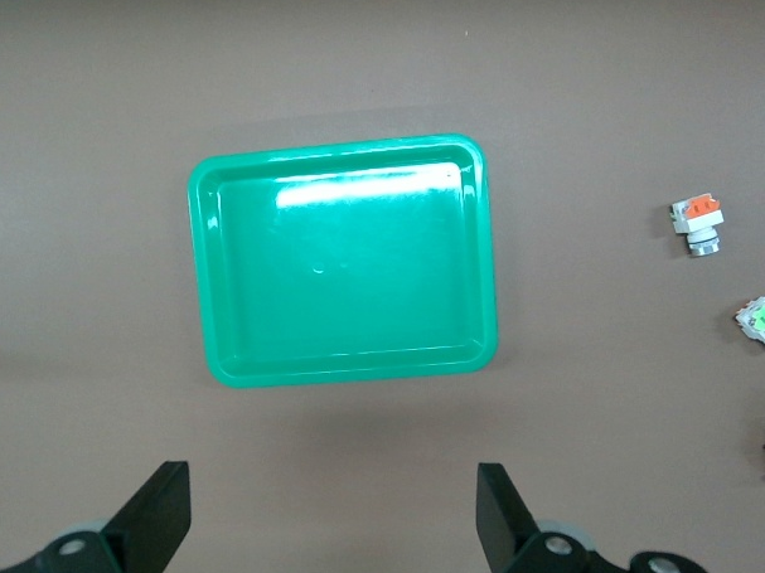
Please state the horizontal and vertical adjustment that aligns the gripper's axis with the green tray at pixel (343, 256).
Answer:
left 16 millimeters and up 66 millimeters
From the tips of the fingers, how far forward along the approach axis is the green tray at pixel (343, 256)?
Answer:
411 millimeters
